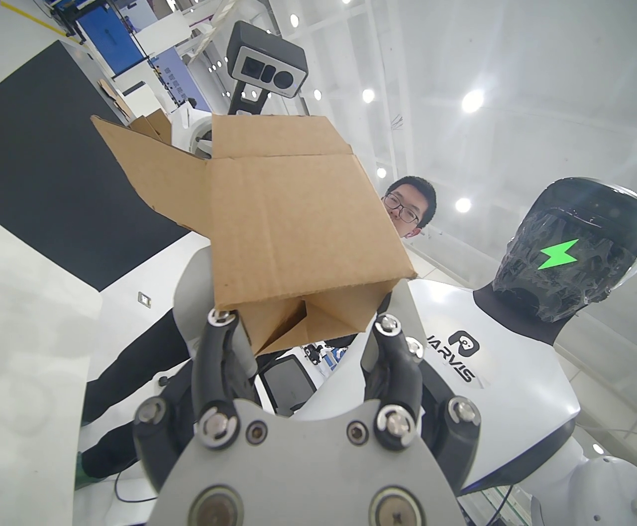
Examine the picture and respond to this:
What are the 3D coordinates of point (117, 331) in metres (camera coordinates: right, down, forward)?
(-1.166, 0.395, 1.379)

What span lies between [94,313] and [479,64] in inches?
160.21

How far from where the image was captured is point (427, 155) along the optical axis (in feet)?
12.618

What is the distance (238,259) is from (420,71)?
435.4cm

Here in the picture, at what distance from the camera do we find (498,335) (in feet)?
0.972

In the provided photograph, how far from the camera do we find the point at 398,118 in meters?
3.884

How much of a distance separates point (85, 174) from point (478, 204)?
4.520 meters

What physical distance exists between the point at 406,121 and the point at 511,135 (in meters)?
1.533

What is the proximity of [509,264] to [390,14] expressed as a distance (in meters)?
4.304

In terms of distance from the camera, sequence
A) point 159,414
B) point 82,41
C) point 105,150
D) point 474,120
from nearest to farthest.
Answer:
point 159,414
point 105,150
point 474,120
point 82,41

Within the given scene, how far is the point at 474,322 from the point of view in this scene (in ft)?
1.030

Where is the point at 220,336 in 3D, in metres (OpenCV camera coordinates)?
(-0.030, 0.023, 0.078)

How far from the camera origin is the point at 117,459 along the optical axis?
0.750m

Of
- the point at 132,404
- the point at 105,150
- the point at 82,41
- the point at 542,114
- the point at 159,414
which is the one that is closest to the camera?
the point at 159,414

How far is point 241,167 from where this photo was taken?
0.108m

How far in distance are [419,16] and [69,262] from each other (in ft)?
14.060

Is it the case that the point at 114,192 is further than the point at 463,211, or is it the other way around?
the point at 463,211

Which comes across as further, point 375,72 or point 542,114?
point 375,72

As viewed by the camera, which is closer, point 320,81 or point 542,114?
point 542,114

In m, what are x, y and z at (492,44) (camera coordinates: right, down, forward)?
(2.012, -2.452, 2.349)

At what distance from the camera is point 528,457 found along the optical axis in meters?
0.240

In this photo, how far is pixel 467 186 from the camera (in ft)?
11.910

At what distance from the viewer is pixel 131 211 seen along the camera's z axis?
2.934ft
